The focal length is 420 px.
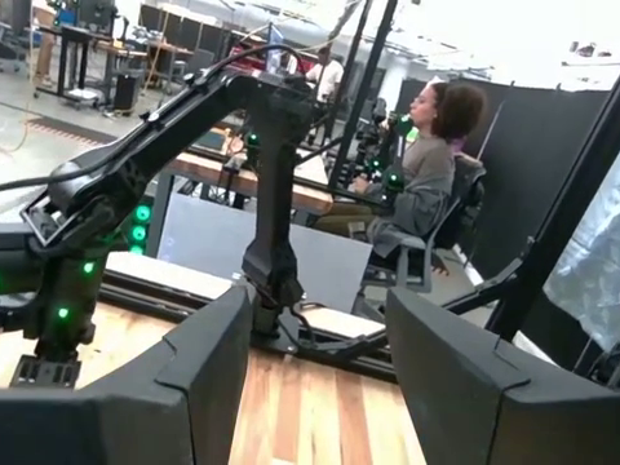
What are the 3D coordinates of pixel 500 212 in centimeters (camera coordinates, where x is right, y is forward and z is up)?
(158.9, 358.8, 16.7)

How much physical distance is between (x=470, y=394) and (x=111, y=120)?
590.2cm

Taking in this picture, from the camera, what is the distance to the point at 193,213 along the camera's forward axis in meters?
1.630

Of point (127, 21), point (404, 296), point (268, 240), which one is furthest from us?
point (127, 21)

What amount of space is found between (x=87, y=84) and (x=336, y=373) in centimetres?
598.6

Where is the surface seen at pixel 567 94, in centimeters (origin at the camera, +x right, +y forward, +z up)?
(190.3, 319.3, 101.9)

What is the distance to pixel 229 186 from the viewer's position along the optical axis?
1.671 m

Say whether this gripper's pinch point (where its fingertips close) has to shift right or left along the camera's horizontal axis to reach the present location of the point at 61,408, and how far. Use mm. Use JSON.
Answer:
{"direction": "left", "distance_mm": 24}

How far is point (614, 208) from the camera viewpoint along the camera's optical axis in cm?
242.9

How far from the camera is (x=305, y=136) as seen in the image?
20.41 inches

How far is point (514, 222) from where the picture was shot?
3.373 meters

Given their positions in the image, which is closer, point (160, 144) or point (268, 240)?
point (160, 144)

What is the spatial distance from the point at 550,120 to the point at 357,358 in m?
3.308

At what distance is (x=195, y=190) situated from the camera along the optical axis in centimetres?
171.2

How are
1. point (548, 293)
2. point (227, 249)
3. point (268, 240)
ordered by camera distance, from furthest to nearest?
point (548, 293)
point (227, 249)
point (268, 240)

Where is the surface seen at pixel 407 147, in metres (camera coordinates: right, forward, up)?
(0.484, 2.126, 0.423)

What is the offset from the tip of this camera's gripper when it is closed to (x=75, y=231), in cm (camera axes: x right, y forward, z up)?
(-21.0, 24.5, 2.1)

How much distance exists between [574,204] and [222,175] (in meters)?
1.288

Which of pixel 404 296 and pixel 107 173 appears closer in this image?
pixel 404 296

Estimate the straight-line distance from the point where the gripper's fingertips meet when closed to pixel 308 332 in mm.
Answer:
621

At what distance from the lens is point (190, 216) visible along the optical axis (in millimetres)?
1636

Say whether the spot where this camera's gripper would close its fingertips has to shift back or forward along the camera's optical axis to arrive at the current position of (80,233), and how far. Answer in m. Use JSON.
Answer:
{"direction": "forward", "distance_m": 0.247}

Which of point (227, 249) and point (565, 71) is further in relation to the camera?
point (565, 71)

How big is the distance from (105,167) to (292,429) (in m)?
0.398

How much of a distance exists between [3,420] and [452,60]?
207.27 inches

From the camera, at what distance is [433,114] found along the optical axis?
202.6cm

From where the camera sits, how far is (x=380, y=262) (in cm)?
201.1
